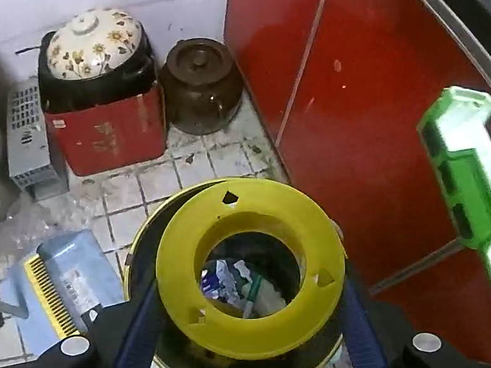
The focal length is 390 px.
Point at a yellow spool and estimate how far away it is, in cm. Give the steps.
Pixel: (229, 207)
Edge pixels: (157, 262), (343, 276)
Size in the image = sqrt((343 - 157)^2 + (276 - 262)^2) = 187 px
Actual size: about 5.6 cm
Distance from the camera = focal length * actual size / size in the image = 390 * 5.6 / 187 = 11.7 cm
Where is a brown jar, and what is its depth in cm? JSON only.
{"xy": [201, 79], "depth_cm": 88.6}
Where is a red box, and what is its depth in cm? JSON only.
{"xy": [121, 133], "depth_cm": 85.6}
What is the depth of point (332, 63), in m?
0.57
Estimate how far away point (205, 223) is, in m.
0.12
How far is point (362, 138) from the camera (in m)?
0.55
